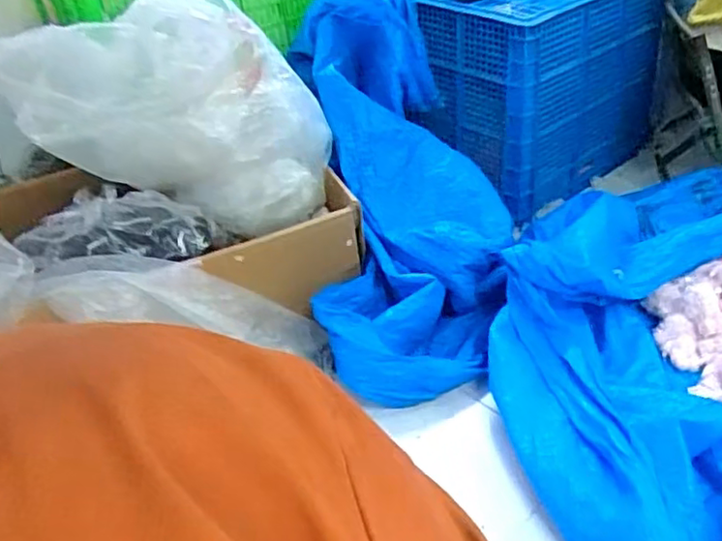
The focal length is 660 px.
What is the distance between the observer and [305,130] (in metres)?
1.392

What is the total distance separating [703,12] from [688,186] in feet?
1.377

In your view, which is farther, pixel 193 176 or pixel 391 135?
pixel 391 135

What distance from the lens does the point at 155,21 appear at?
4.152ft

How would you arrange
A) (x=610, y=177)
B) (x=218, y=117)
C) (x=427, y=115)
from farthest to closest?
(x=610, y=177)
(x=427, y=115)
(x=218, y=117)

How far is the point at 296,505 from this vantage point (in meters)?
0.216

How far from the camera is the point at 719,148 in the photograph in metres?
1.607

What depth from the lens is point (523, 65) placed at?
58.24 inches

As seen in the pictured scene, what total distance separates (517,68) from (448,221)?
0.409 metres

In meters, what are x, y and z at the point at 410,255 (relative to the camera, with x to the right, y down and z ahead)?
(0.104, -0.032, 1.350)

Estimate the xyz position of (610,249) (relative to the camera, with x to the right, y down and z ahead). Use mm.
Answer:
(514, -44, 1319)

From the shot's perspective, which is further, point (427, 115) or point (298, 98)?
point (427, 115)

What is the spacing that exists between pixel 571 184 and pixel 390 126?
575 millimetres

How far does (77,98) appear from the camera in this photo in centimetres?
130.1

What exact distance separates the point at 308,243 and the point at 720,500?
2.783 feet

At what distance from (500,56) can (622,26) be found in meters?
0.365

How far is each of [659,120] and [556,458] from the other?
1153 millimetres

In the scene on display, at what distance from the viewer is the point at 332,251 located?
4.378 feet

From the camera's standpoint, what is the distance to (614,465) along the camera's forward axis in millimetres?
978

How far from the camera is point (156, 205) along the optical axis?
134.2 centimetres

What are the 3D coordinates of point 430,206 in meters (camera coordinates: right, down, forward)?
(0.157, -0.144, 1.468)

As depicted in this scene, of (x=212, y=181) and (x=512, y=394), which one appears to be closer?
(x=512, y=394)

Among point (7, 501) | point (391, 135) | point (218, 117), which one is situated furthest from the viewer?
point (391, 135)
